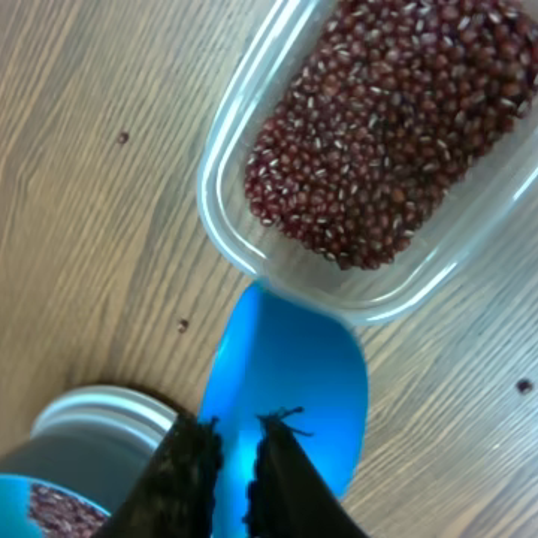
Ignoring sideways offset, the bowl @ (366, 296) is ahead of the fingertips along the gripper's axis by 12.3 centimetres.
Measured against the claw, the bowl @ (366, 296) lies right.
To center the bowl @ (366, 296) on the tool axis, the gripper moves 5.6 centimetres to the right and 3.3 centimetres down.
